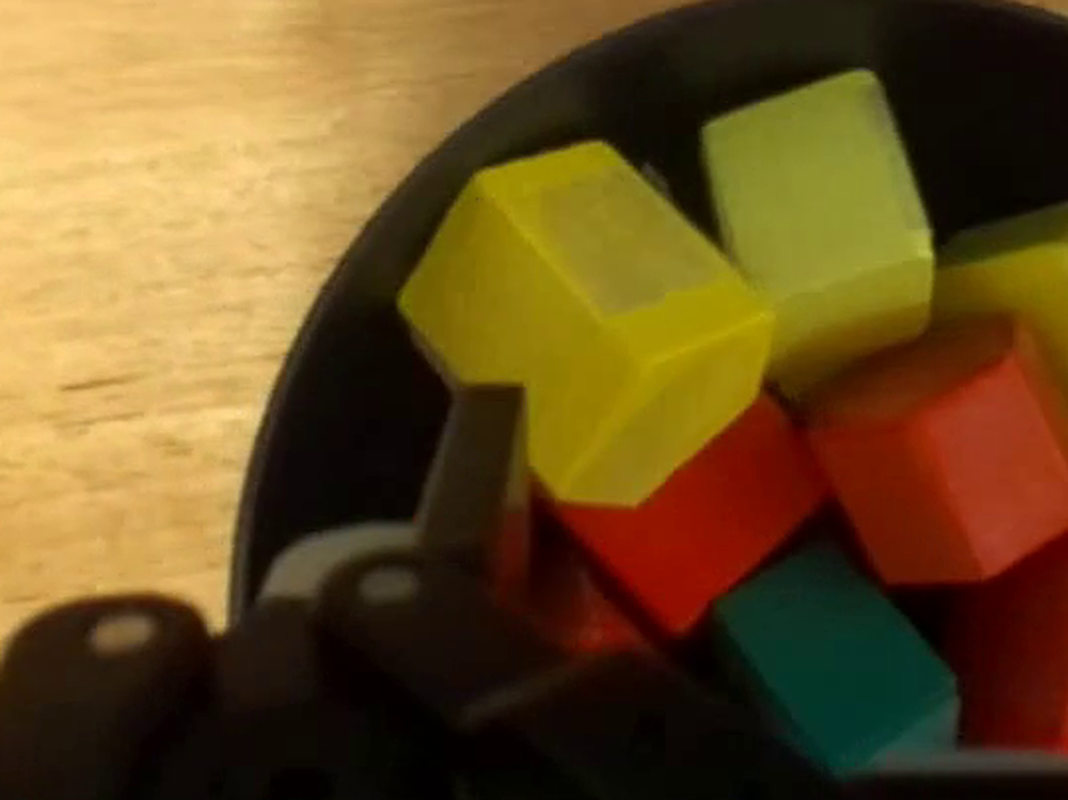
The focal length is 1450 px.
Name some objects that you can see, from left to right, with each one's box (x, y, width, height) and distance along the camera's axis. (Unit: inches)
- yellow block: [399, 142, 373, 364], 7.3 in
- red block: [553, 395, 272, 241], 8.5 in
- yellow block: [703, 71, 231, 324], 8.2 in
- green block: [713, 543, 246, 229], 8.6 in

